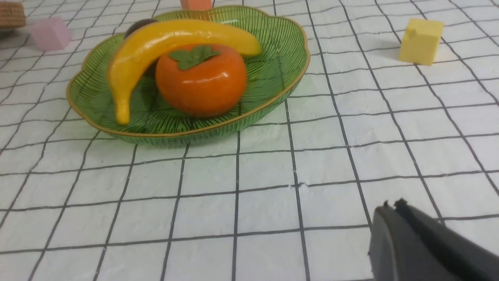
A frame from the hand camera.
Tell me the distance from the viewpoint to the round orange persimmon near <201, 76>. 12.6 inches
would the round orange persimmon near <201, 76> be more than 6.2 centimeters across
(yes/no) yes
